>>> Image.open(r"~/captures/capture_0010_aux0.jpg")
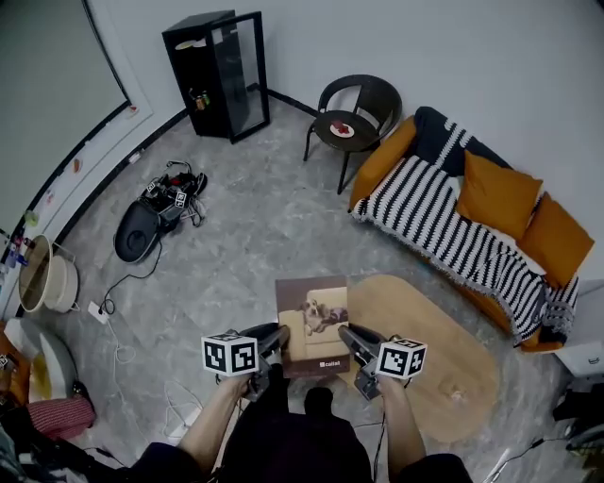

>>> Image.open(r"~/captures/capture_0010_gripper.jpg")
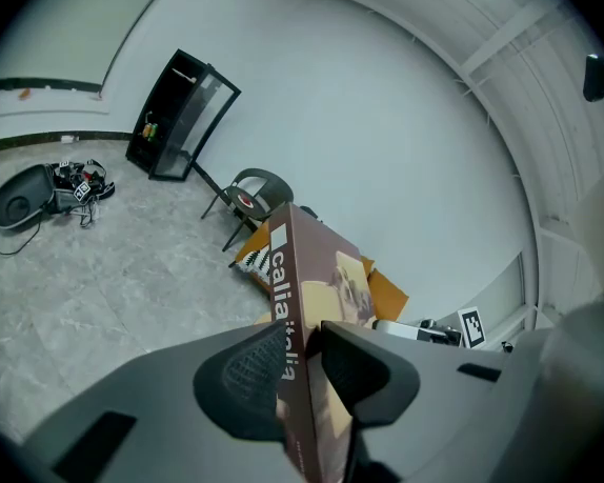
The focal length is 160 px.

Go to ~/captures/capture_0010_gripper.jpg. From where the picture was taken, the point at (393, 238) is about 143 cm away.
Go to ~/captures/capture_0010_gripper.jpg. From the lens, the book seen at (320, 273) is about 13 cm away.
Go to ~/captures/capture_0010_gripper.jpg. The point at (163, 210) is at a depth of 104 cm.
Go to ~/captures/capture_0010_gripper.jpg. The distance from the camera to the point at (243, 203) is 120 cm.
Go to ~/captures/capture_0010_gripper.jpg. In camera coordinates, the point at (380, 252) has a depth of 150 cm.
